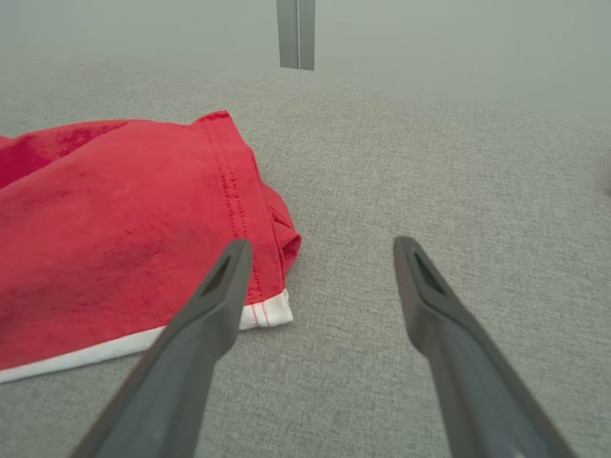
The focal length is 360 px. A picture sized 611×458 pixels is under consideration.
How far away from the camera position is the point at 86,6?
29.61 inches

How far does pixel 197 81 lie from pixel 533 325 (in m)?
0.359

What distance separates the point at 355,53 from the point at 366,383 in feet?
2.129

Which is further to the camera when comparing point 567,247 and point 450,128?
point 450,128

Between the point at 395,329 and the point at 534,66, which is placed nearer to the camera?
the point at 395,329

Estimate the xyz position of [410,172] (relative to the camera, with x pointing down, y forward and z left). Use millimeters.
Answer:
(-41, 254, -76)

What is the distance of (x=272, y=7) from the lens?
0.650 meters

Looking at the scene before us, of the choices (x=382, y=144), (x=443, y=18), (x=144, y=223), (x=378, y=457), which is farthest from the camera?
(x=443, y=18)

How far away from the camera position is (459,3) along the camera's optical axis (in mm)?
564

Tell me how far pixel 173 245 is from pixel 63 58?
0.419 meters

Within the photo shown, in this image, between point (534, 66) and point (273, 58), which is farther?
point (273, 58)

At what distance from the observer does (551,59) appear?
577 mm

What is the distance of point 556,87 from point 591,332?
602 millimetres

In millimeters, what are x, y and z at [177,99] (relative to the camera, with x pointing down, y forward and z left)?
(-122, 332, 121)

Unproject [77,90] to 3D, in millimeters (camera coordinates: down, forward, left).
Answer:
(-139, 350, 229)

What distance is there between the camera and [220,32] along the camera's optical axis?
0.710 m

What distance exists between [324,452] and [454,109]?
0.298 metres

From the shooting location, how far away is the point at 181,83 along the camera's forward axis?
36.2cm

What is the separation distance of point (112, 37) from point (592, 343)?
3.191 feet

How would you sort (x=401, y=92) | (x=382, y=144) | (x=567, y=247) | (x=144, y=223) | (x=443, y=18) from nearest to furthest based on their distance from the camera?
(x=144, y=223)
(x=567, y=247)
(x=382, y=144)
(x=401, y=92)
(x=443, y=18)

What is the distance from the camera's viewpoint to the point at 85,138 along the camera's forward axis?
225 millimetres

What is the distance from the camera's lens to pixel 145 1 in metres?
0.709

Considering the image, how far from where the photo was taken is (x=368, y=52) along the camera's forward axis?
2.152ft
